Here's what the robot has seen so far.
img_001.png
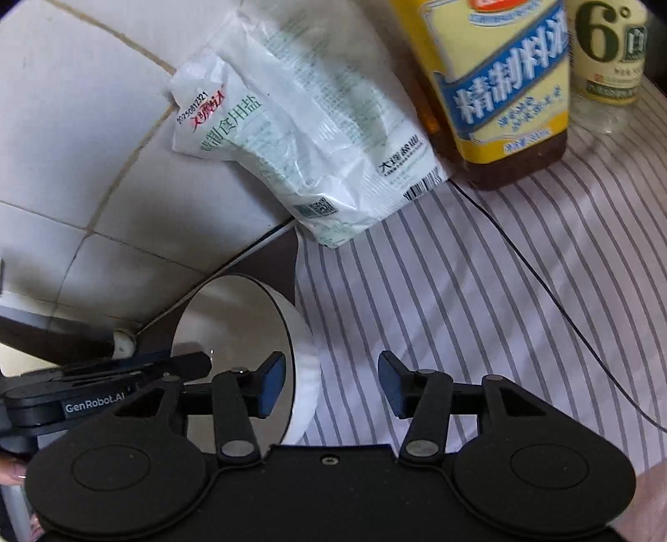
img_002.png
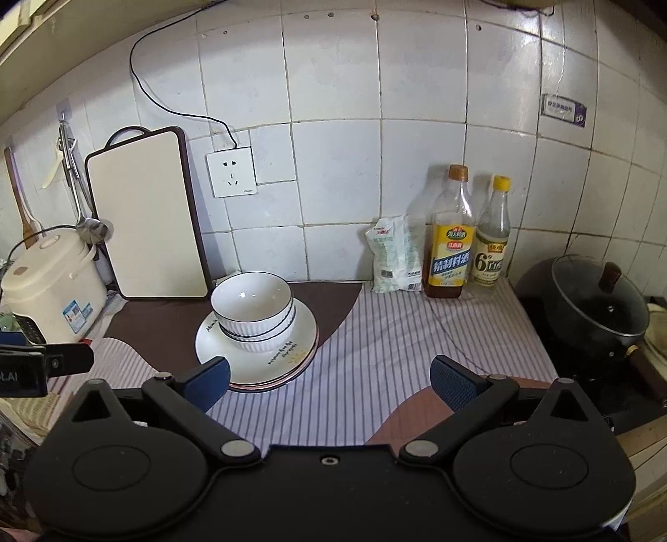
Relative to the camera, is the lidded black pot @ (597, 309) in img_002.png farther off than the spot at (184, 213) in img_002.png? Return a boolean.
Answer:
False
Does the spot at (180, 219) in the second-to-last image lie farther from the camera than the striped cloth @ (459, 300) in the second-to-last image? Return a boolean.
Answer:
True
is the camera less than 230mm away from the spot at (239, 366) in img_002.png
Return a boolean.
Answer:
False
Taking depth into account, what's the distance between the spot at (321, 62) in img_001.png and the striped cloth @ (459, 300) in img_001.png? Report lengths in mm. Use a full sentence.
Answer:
The real-world distance between the spot at (321, 62) in img_001.png and the striped cloth @ (459, 300) in img_001.png is approximately 137mm.
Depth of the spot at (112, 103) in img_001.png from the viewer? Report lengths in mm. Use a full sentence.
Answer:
As far as I can tell, the spot at (112, 103) in img_001.png is 120mm from the camera.
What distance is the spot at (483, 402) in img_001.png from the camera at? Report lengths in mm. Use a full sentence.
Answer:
The camera sees the spot at (483, 402) in img_001.png at a depth of 73mm.
